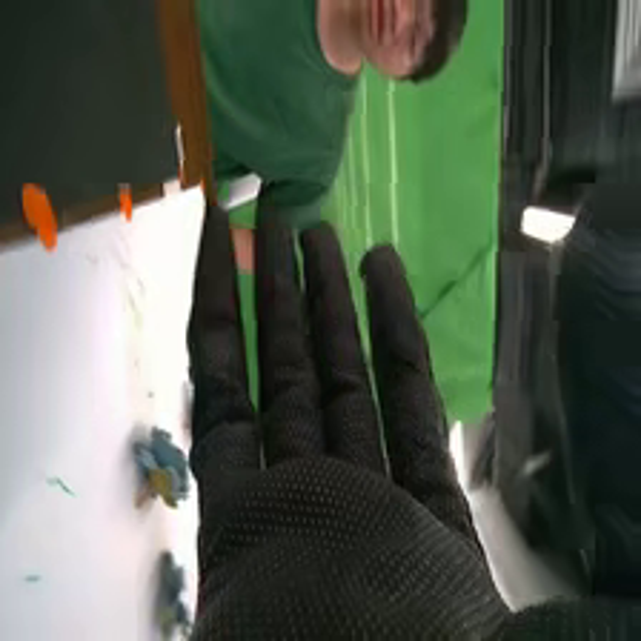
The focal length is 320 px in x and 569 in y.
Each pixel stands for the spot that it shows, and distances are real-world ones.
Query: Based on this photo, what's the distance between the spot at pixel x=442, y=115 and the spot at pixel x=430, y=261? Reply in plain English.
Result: Roughly 351 millimeters in a straight line.
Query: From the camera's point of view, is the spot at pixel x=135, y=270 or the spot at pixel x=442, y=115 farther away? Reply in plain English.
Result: The more distant is the spot at pixel x=442, y=115.
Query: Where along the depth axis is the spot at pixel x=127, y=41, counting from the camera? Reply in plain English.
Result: 258 millimeters or so.
